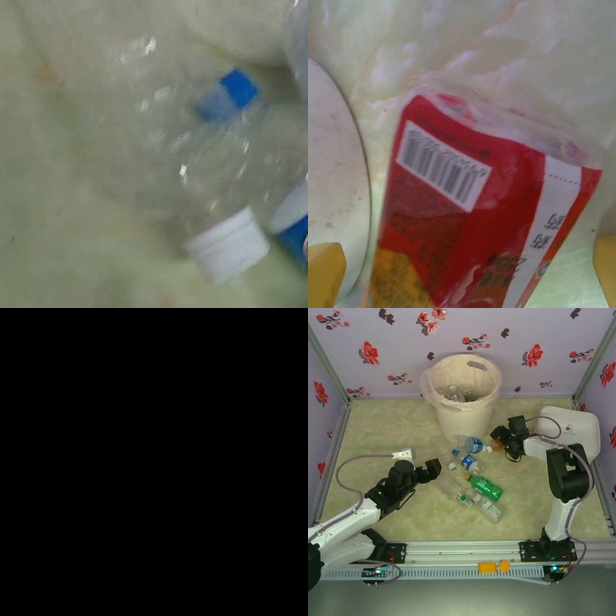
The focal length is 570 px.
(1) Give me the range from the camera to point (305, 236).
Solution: 262 mm
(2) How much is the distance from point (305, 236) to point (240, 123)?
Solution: 66 mm
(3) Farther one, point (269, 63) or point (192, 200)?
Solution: point (269, 63)
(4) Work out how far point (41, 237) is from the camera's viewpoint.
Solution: 238 mm
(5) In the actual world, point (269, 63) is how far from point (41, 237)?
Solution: 177 mm
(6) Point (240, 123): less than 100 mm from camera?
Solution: no
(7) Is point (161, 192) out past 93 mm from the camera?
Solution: yes
